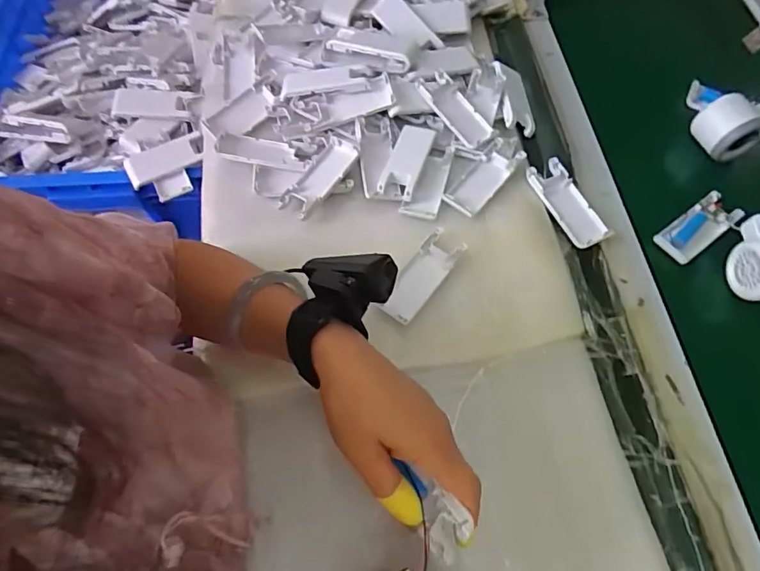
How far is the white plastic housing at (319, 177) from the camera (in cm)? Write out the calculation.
Endpoints: (342, 139), (283, 208)
Physical span ≈ 9.5 cm
Apparent span = √((342 − 283)² + (208 − 139)²) = 91 px
Focal length ≈ 490 px
Distance = focal length × physical span / apparent span = 490 × 9.5 / 91 = 51.2 cm
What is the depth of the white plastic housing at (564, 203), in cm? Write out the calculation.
Endpoints: (530, 167), (588, 247)
Physical span ≈ 10.4 cm
Apparent span = √((588 − 530)² + (247 − 167)²) = 99 px
Distance = focal length × physical span / apparent span = 490 × 10.4 / 99 = 51.5 cm
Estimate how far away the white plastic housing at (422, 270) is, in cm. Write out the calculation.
Endpoints: (442, 230), (381, 310)
Physical span ≈ 9.4 cm
Apparent span = √((442 − 381)² + (310 − 230)²) = 101 px
Distance = focal length × physical span / apparent span = 490 × 9.4 / 101 = 45.6 cm
